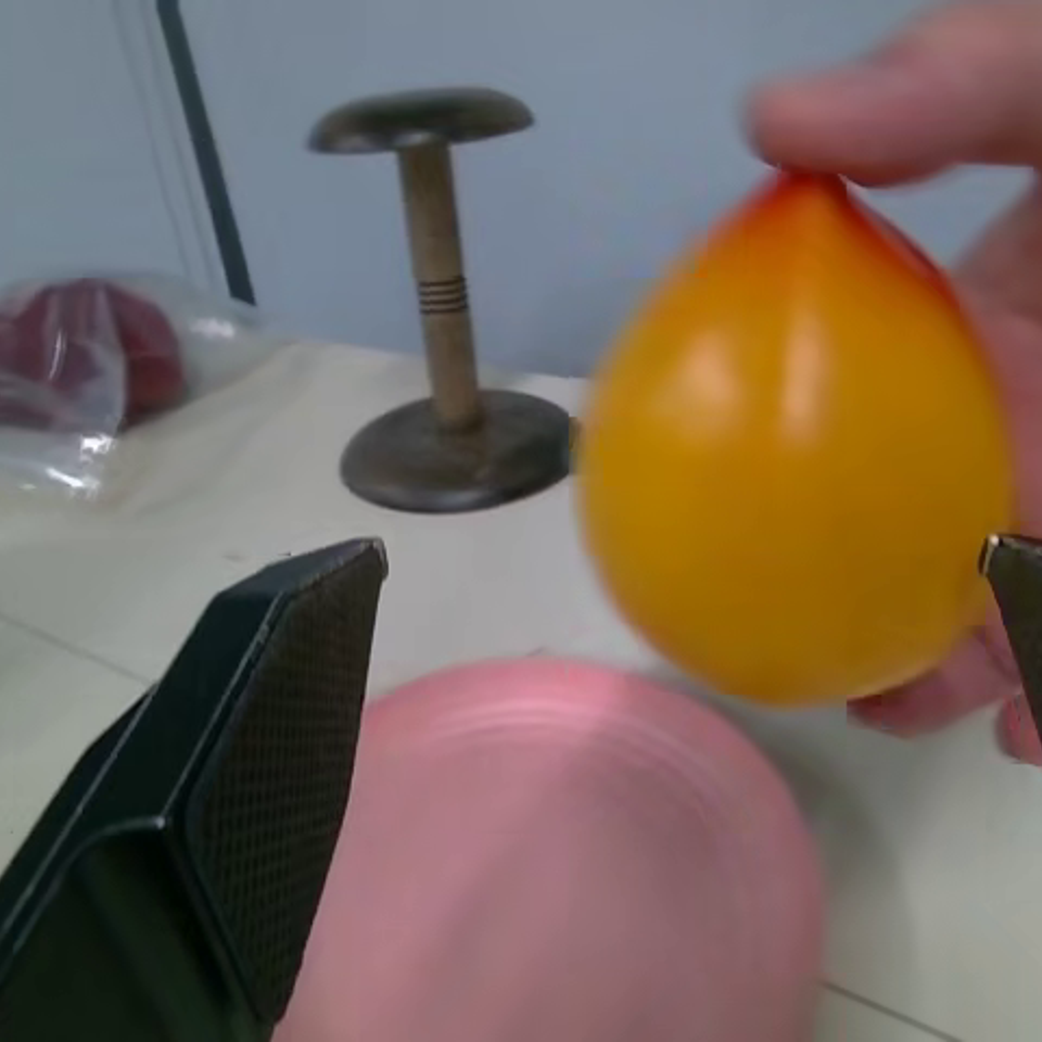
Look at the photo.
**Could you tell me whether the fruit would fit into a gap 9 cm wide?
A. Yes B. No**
A

